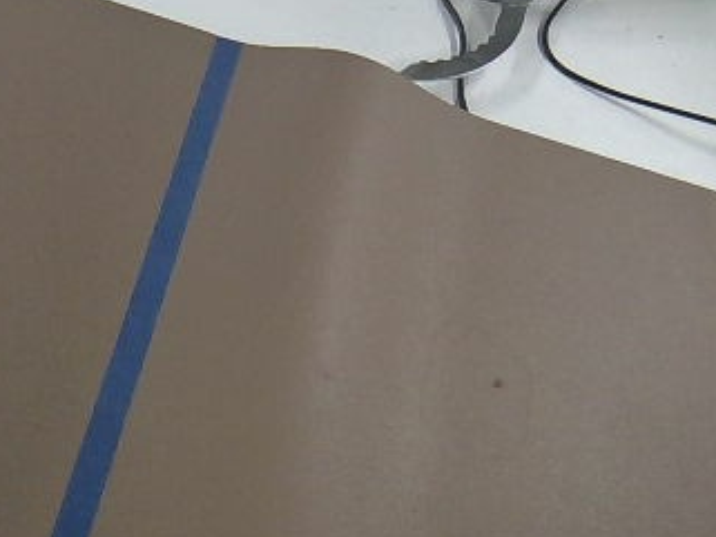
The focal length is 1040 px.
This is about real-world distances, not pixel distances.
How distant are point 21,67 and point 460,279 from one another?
6.78 inches

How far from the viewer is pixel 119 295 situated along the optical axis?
13.00 inches

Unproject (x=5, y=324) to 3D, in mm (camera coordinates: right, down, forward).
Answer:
(-108, 17, 314)

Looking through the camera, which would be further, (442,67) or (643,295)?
(442,67)

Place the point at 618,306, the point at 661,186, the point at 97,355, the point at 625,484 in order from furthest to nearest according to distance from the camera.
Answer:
the point at 661,186
the point at 618,306
the point at 625,484
the point at 97,355

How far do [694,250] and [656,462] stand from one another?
0.097 m

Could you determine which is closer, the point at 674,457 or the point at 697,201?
the point at 674,457

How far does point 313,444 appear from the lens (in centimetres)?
32.0

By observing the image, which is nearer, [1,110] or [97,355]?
[97,355]

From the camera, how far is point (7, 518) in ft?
0.928

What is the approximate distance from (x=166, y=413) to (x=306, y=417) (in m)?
0.044

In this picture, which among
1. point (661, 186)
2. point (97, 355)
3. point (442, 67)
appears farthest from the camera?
point (442, 67)

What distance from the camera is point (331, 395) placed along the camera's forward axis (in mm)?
331

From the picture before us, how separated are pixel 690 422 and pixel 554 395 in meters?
0.051

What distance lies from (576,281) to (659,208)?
57 mm

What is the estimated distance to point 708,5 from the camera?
2.216 feet

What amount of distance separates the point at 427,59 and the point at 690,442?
29.3cm

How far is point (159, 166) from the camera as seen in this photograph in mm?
362

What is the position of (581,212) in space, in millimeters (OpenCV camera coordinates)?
(85, -21, 402)

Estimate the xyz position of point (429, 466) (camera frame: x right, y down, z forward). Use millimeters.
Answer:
(23, 63, 327)

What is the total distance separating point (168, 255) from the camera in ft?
1.126

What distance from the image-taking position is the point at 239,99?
0.387 meters

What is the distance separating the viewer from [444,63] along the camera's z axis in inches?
22.08
